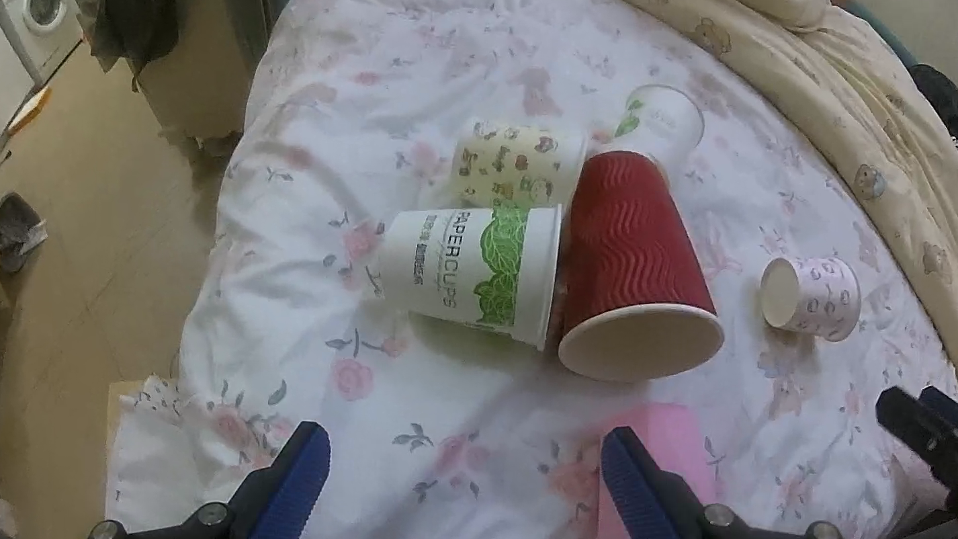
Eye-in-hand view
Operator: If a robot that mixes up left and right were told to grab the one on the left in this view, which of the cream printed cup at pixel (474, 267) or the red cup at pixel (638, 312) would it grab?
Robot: the red cup
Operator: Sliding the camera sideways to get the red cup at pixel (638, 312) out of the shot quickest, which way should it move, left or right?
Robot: left
